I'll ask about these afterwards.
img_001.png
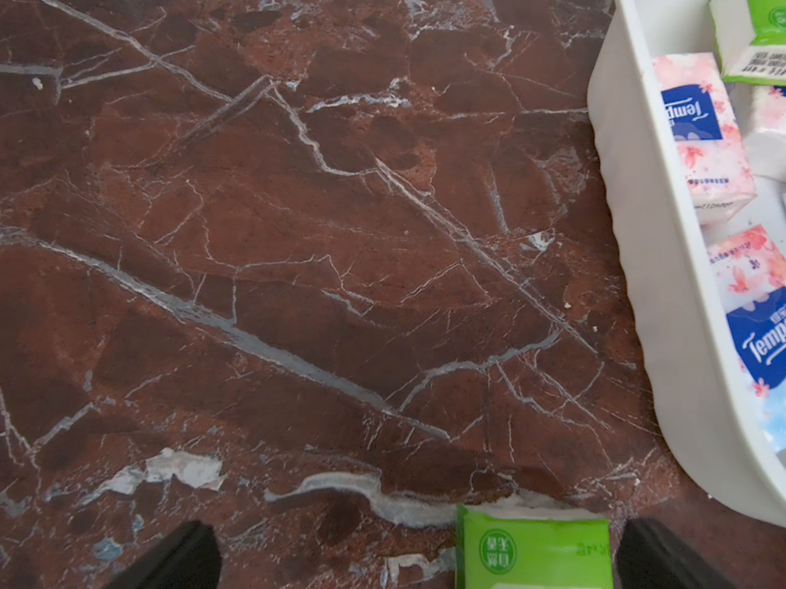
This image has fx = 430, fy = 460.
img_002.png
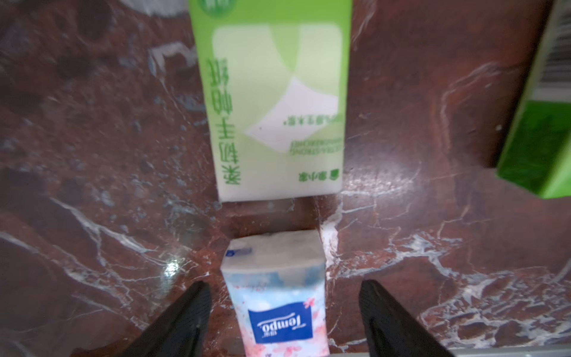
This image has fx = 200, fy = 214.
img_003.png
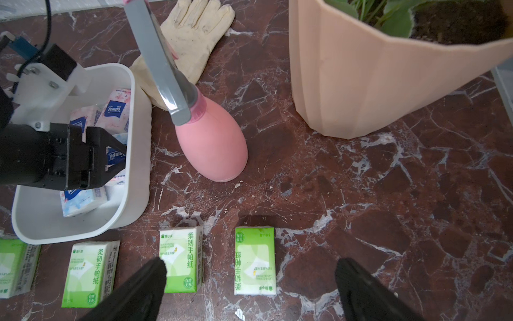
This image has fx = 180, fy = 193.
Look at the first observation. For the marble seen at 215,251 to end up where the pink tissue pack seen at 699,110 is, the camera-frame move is 22.5 cm right, 6.0 cm up and 0.9 cm back.
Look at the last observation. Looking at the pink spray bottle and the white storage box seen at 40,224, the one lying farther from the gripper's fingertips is the white storage box.
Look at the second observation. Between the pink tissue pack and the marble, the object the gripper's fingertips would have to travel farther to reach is the marble.
